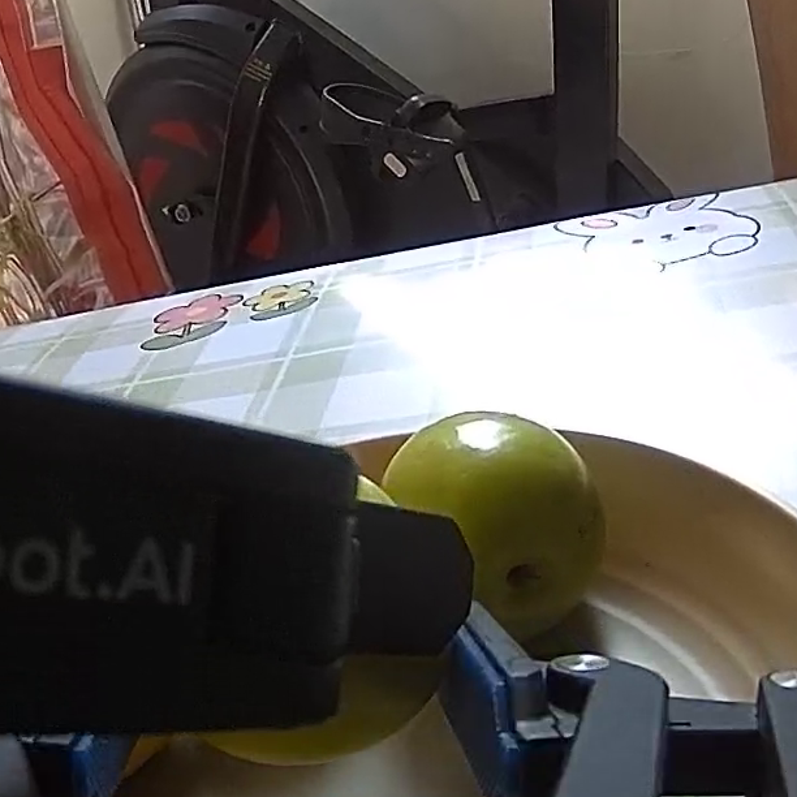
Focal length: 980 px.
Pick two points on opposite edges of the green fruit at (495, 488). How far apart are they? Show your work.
Real span ≈ 4.2 cm
Edges: (439, 421), (583, 593)
Apparent span = √((583 - 439)² + (593 - 421)²) = 224 px
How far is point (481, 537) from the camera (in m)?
0.165
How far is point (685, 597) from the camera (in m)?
0.171
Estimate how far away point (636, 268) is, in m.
0.319
